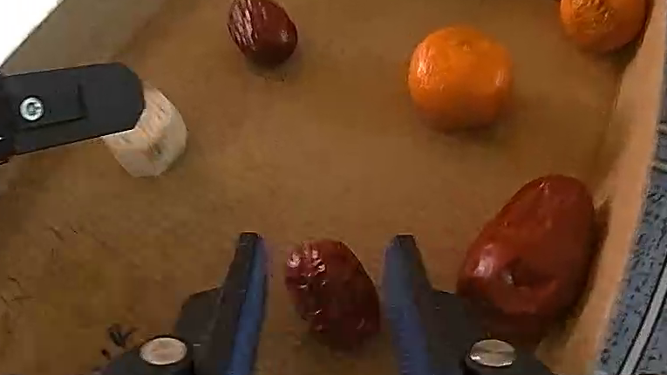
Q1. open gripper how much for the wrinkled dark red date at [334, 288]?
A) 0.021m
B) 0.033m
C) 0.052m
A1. A

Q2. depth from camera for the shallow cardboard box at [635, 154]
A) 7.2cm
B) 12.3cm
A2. B

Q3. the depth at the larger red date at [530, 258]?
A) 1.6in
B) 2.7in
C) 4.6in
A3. C

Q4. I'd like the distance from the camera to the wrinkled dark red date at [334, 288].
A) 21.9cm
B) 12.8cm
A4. B

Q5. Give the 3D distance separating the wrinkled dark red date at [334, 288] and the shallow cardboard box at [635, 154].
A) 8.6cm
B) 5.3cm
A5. A

